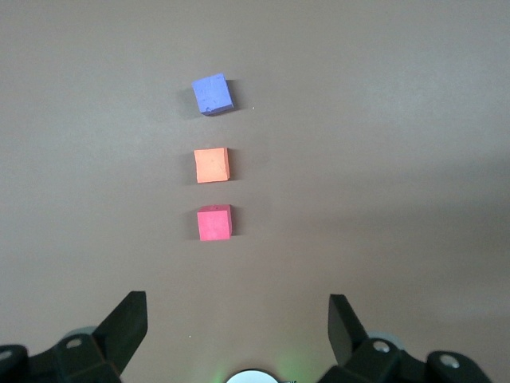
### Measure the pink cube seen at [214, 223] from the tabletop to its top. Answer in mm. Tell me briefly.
I'd say 58 mm.

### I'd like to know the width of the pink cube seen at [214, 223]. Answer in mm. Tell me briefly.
My estimate is 65 mm.

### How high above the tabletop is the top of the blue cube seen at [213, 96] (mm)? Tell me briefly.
Its top is 58 mm up.

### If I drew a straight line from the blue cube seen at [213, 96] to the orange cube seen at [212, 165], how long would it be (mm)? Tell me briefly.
~129 mm

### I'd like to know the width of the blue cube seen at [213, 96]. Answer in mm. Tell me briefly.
Maybe 61 mm.

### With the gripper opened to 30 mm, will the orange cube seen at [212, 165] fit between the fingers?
no

